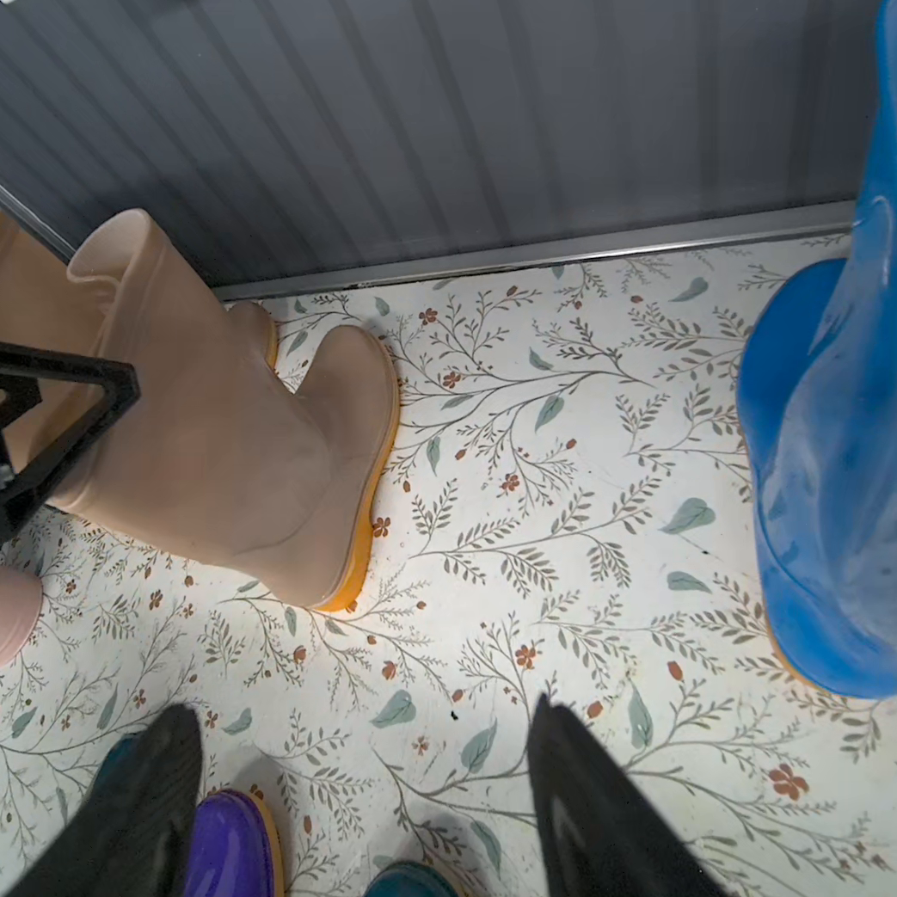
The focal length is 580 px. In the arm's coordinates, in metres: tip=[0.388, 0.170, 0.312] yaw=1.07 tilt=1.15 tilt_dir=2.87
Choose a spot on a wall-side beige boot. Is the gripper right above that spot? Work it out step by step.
Wall-side beige boot: at (234, 470)
Spot straight below the gripper: (620, 825)
Offset right in the image ≈ -0.161 m
Offset up in the image ≈ 0.161 m
Image right, in the arm's axes = (cos(yaw), sin(yaw)) = (cos(1.07), sin(1.07)) = (0.480, 0.877)
Image up, in the arm's axes = (-sin(yaw), cos(yaw)) = (-0.877, 0.480)
Move = offset right · image right + offset up · image up = -0.161 · (0.480, 0.877) + 0.161 · (-0.877, 0.480) = (-0.218, -0.064) m
Target = tip + move = (0.388, 0.170) + (-0.218, -0.064) = (0.170, 0.106) m
Distance to move = √((-0.218)² + (-0.064)²) = 0.227 m
Lined up (within 0.02 m)? 0.227 ≥ 0.02, so no
